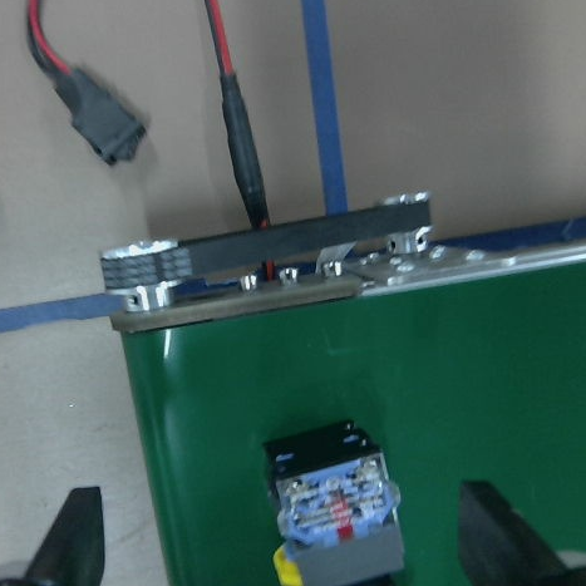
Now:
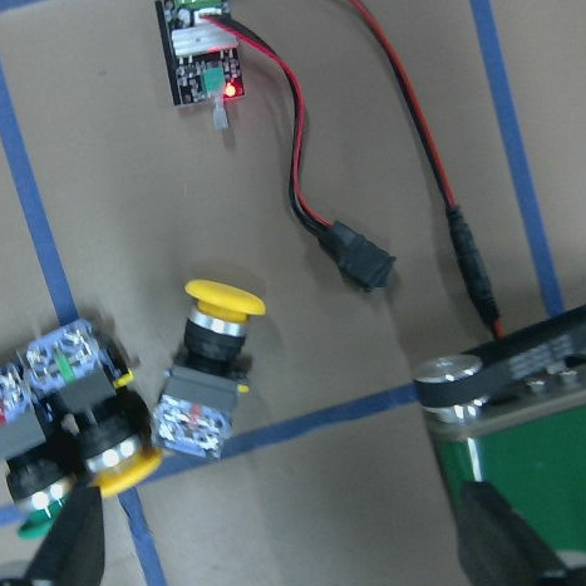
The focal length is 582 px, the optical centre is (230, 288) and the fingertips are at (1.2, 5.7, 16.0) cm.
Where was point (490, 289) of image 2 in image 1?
[260, 178]
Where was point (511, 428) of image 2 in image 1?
[202, 323]
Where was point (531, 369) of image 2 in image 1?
[246, 260]
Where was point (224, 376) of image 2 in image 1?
out of view
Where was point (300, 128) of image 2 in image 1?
out of view
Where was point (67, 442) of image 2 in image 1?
out of view
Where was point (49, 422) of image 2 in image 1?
out of view
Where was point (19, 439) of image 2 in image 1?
out of view
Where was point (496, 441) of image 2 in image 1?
[181, 337]
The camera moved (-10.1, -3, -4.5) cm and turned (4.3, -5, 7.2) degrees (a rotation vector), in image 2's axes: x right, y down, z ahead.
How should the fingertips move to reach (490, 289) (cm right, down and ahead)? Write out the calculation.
In image 1: (260, 178)
Lens distortion: small
Without the rotation = (260, 178) rotated by (-4.3, 5, -7.2) degrees = (299, 216)
Shift in x = 299 - 490 = -191 px
Pixels from centre = 299 - 230 = 69 px
Depth = (focal length × move right - pixels from centre × move ahead) / shift = (582 × (-10.1) - 69 × (-4.5)) / (-191) = (-5878.2 - (-310.5)) / (-191) = -5567.7 / (-191) = 29.2 cm
Right of the camera = (x - centre x) × depth / focal length = (490 - 230) × 29.2 / 582 = 13.0 cm
Down from the camera = (y - centre y) × depth / focal length = (289 - 288) × 29.2 / 582 = 0.1 cm
From the fingertips = (right, down, depth) - fingertips = (13.0, 0.1, 29.2) - (1.2, 5.7, 16.0) = (11.8, -5.6, 13.2) cm
Is that point where the fingertips would close? no
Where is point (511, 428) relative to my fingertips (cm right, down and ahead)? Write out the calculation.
In image 1: (202, 323)
Lens distortion: small
Without the rotation = (202, 323) rotated by (-4.3, 5, -7.2) degrees = (260, 367)
Shift in x = 260 - 511 = -251 px
Pixels from centre = 260 - 230 = 30 px
Depth = (focal length × move right - pixels from centre × move ahead) / shift = (582 × (-10.1) - 30 × (-4.5)) / (-251) = (-5878.2 - (-135)) / (-251) = -5743.2 / (-251) = 22.9 cm
Right of the camera = (x - centre x) × depth / focal length = (511 - 230) × 22.9 / 582 = 11.1 cm
Down from the camera = (y - centre y) × depth / focal length = (428 - 288) × 22.9 / 582 = 5.5 cm
From the fingertips = (right, down, depth) - fingertips = (11.1, 5.5, 22.9) - (1.2, 5.7, 16.0) = (9.9, -0.2, 6.9) cm
Is that point where the fingertips would close? no
